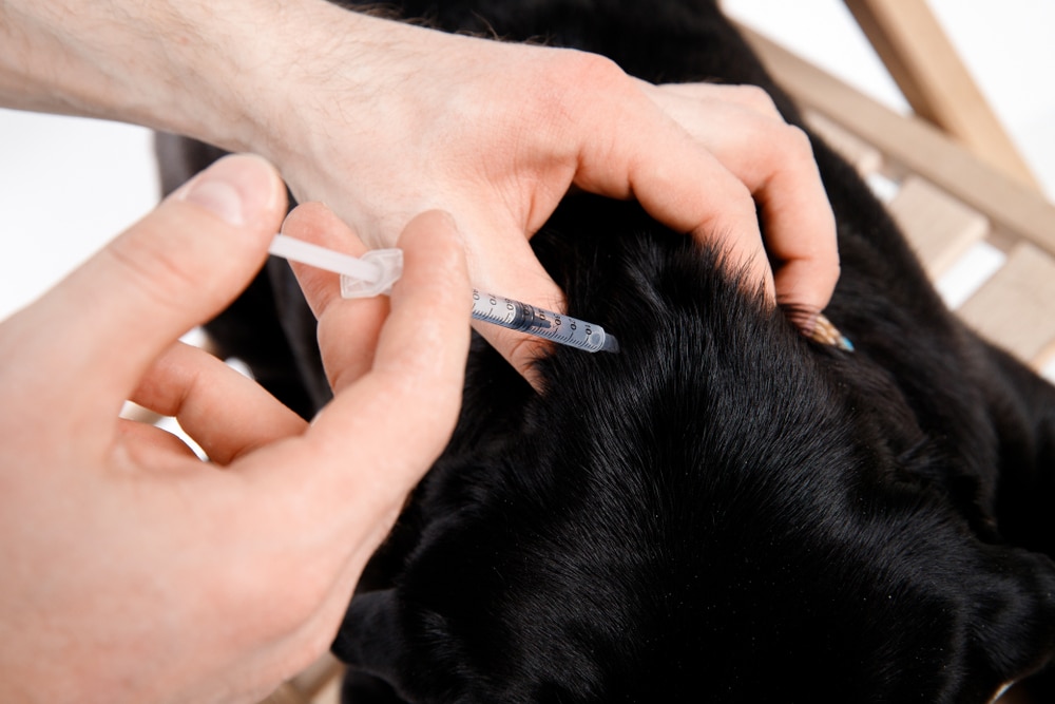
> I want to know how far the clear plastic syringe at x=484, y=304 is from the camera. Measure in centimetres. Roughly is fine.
About 35 centimetres
